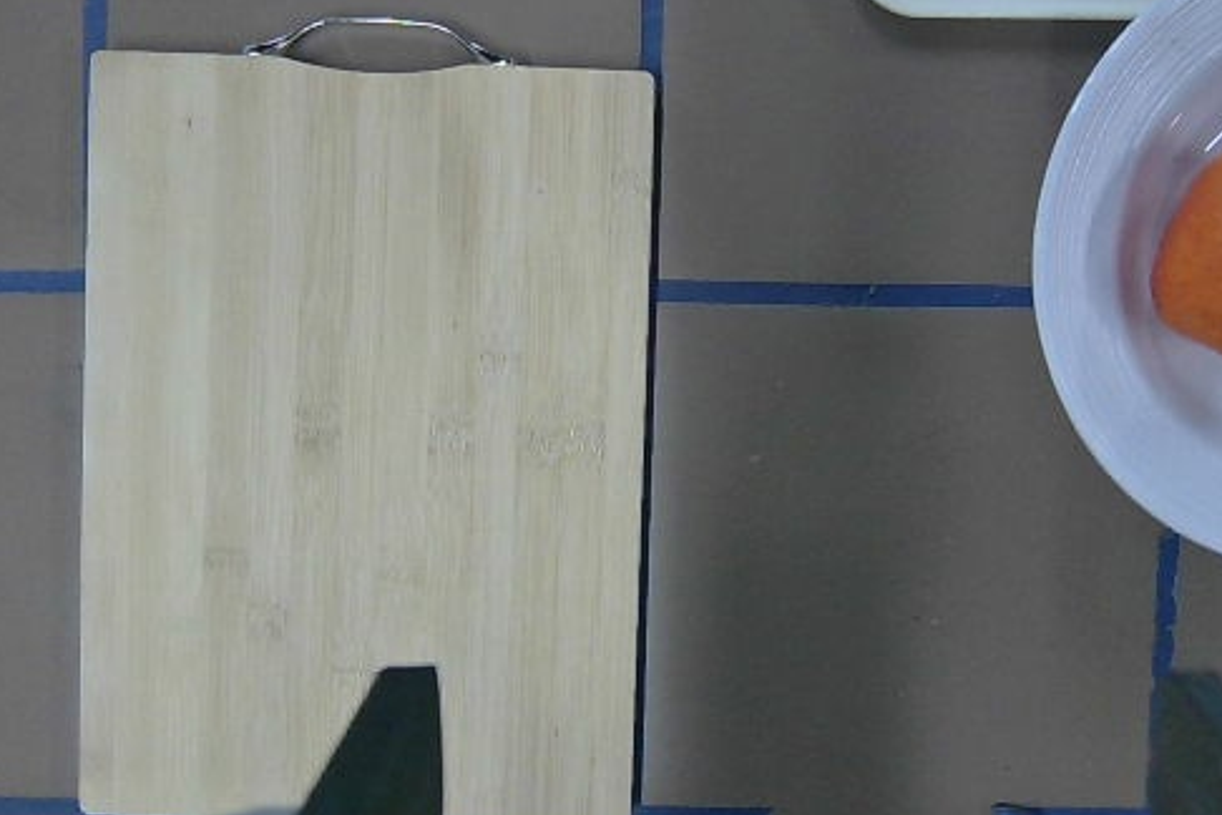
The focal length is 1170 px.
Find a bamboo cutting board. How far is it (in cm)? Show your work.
Location: (363, 388)
Edge pixels: (85, 432), (641, 449)
Span in the image = sqrt((641 - 85)^2 + (449 - 432)^2) = 556 px
Real span ≈ 24.1 cm
Distance from the camera = focal length * real span / span in the image = 1170 * 24.1 / 556 = 50.7 cm
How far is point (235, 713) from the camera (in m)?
0.510
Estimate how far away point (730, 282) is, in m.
0.520
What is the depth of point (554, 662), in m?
0.516
